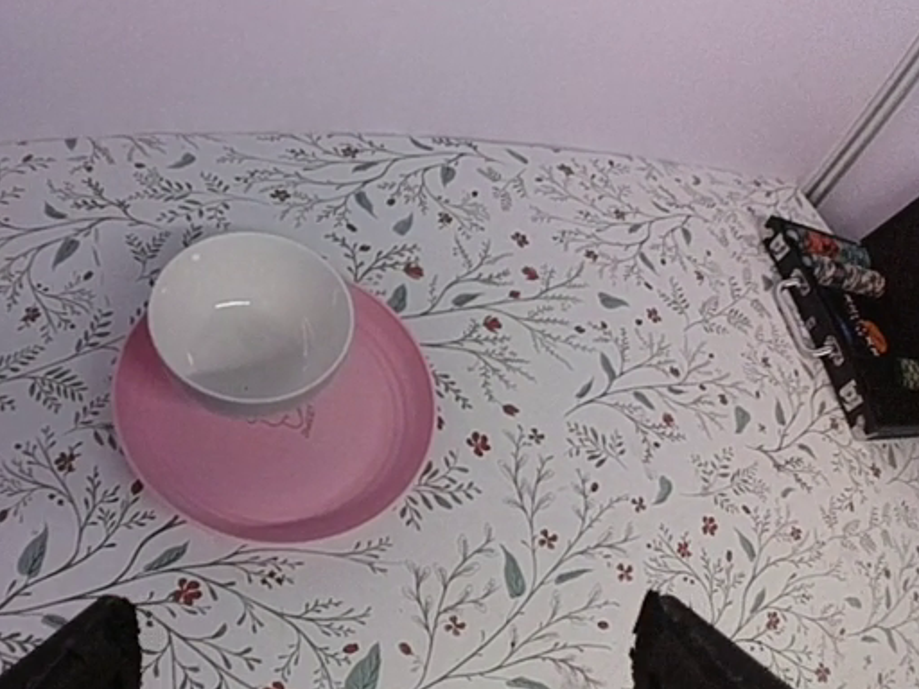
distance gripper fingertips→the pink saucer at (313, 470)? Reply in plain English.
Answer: I estimate 0.270 metres.
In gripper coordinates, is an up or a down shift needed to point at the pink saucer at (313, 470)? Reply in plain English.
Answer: You'd move down.
